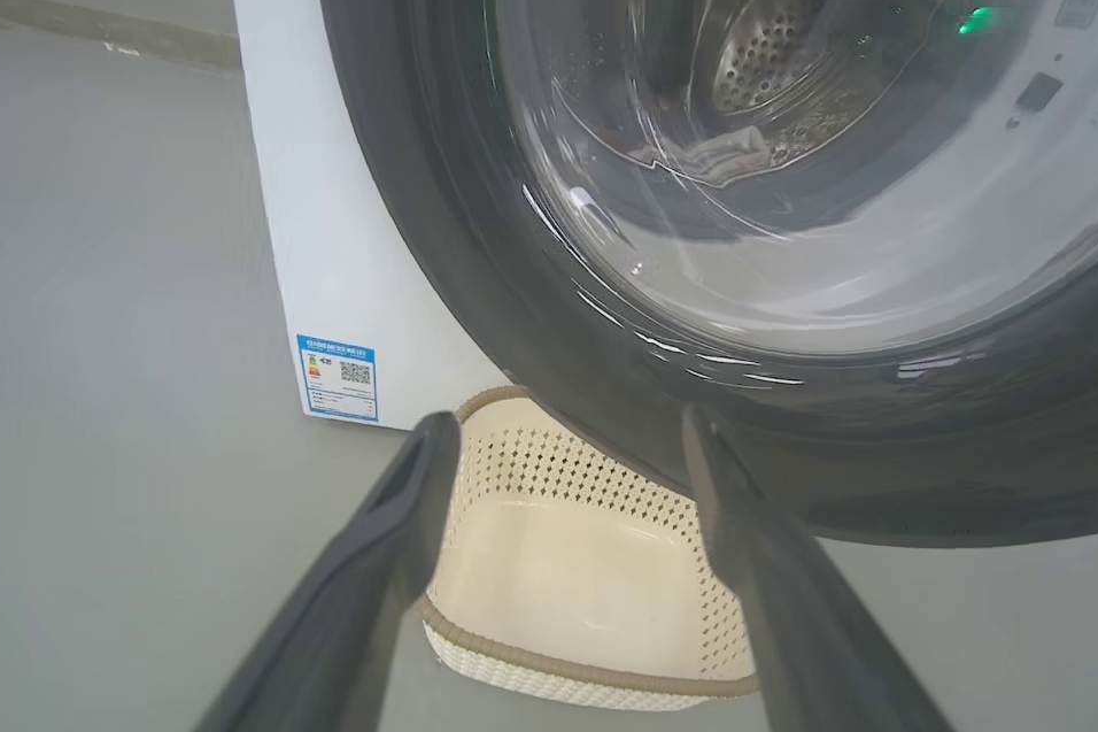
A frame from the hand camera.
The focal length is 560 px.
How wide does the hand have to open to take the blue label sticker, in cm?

For the blue label sticker, the width is 6.8 cm.

